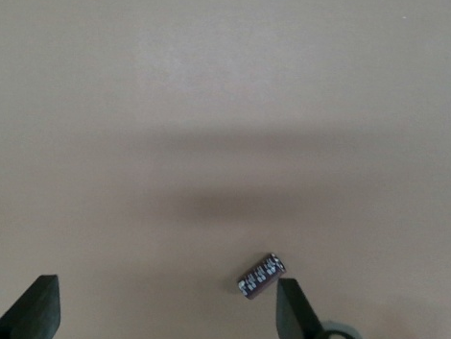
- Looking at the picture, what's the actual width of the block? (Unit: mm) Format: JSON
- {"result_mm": 30}
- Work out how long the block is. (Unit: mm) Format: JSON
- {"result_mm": 66}
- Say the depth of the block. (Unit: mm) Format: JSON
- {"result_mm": 482}
